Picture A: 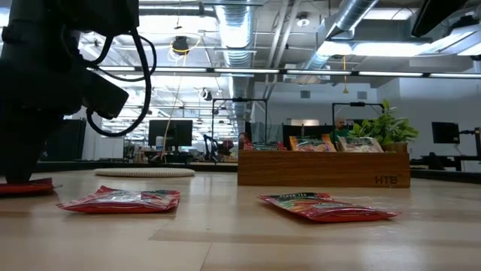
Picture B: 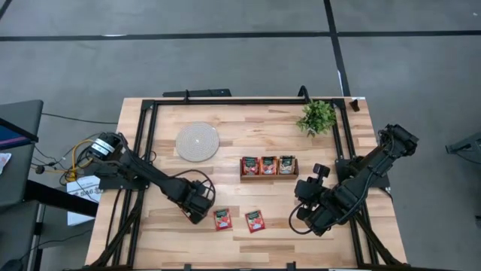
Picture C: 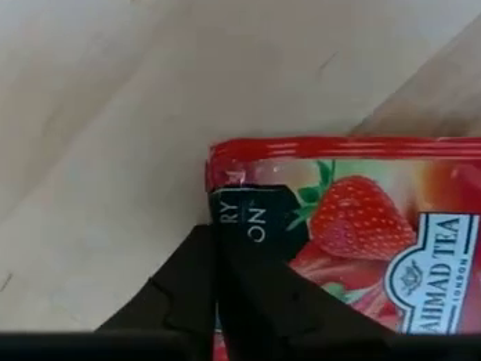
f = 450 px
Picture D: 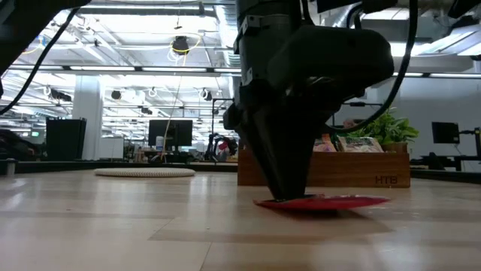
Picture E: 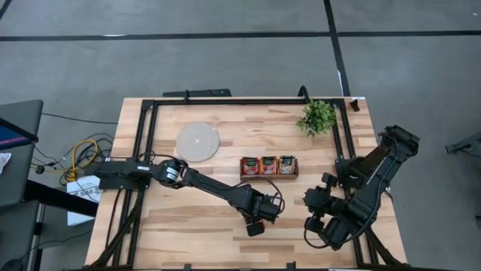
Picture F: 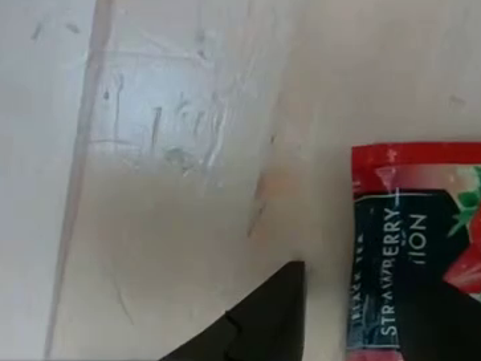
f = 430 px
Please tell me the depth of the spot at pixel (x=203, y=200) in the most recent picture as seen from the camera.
9.2 centimeters.
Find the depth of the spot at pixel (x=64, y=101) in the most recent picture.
9.1 centimeters.
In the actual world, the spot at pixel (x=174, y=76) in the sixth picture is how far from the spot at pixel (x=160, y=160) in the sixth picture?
1.7 centimeters.
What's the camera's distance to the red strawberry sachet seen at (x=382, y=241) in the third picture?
10.7 centimeters.
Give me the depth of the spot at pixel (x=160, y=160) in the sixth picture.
9.1 centimeters.
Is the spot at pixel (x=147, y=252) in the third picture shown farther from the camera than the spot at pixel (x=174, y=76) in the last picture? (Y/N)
Y.
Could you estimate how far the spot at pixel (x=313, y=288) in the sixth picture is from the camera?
9.3 centimeters.
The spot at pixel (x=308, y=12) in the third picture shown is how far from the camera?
8.9 centimeters.
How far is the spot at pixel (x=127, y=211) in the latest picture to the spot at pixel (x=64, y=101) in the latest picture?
2.5 centimeters.
